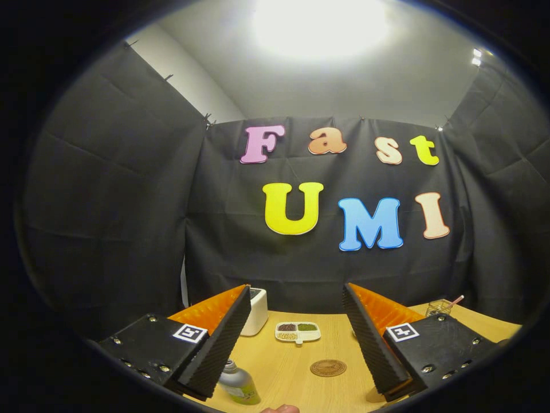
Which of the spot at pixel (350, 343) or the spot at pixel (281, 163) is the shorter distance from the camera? spot at pixel (350, 343)
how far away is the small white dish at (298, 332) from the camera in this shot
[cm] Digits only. 50.2
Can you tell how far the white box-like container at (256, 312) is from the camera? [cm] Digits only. 51.9
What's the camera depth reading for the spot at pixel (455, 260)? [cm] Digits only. 61.7
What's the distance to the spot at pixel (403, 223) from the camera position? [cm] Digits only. 78.7
